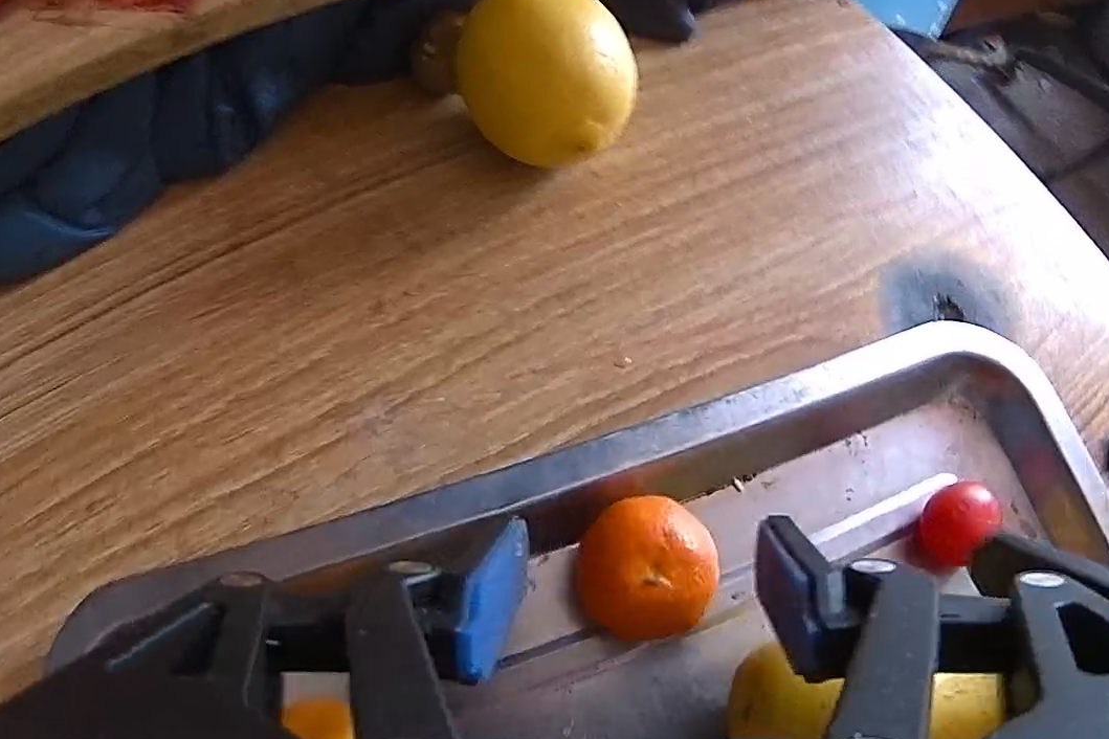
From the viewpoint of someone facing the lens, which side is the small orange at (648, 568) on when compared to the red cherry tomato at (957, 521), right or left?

right

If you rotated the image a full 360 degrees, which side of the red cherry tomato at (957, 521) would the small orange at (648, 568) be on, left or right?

left

